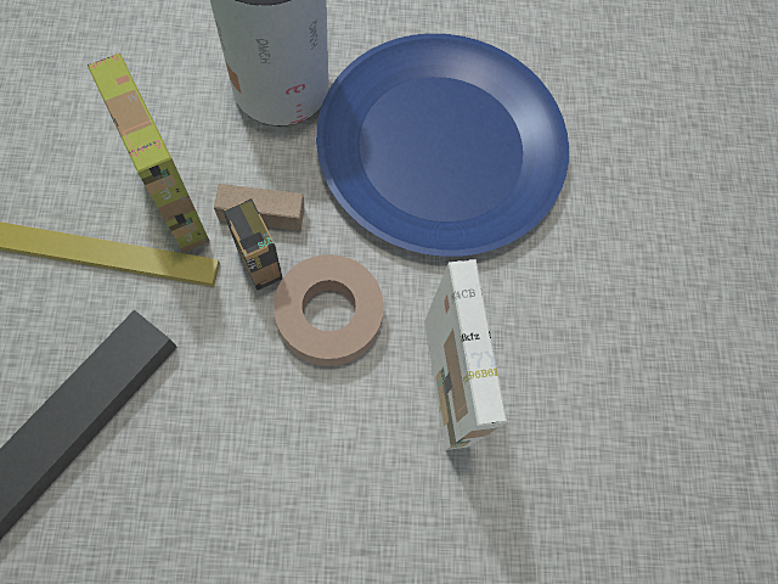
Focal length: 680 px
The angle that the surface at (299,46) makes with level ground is 90 degrees.
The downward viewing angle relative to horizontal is 71 degrees.
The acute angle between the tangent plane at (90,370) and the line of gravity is 90 degrees.
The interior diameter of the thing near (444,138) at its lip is 16.1 cm.
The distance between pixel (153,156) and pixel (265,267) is 9.2 cm.
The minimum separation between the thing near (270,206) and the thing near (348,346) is 2.7 cm.
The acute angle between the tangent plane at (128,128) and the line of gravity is 90 degrees.
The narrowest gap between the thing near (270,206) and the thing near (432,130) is 1.8 cm.
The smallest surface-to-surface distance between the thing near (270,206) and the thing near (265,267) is 0.8 cm.
